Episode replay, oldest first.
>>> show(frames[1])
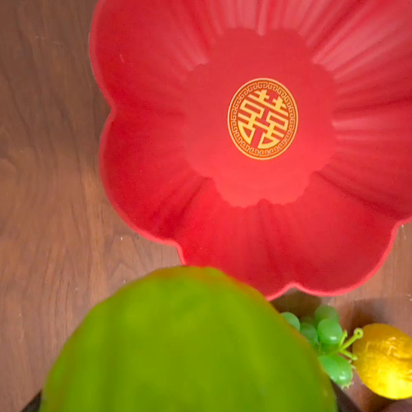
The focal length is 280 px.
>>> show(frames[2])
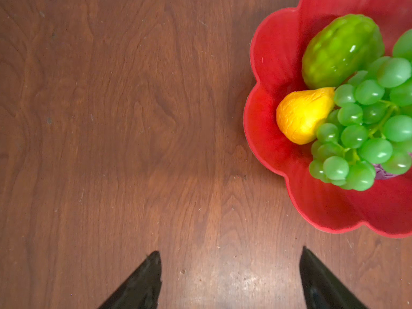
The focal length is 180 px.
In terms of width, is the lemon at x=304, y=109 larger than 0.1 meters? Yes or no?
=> no
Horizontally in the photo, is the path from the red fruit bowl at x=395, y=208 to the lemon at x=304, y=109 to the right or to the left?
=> left
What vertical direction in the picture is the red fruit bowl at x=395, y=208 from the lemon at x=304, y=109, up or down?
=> down
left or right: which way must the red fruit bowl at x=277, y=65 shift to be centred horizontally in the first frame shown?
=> left
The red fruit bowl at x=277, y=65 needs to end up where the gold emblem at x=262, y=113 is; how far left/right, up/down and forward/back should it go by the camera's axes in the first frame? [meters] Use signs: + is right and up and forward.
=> -0.011, -0.034, 0.003
